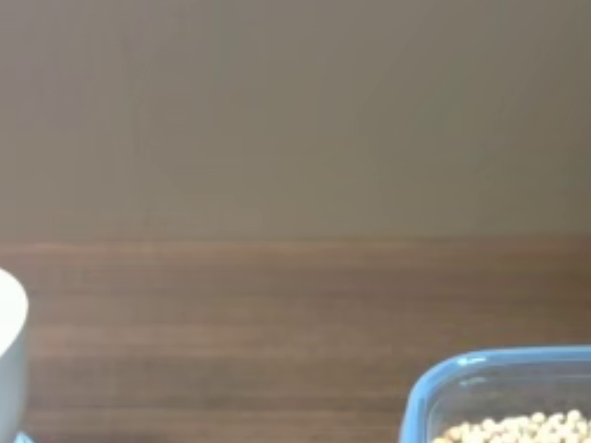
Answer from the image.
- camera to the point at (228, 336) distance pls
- 51.2 centimeters
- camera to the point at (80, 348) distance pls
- 51.9 centimeters
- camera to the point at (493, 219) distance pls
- 62.0 centimeters
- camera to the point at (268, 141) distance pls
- 62.4 centimeters
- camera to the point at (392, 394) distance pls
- 43.3 centimeters
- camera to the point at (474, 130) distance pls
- 59.2 centimeters
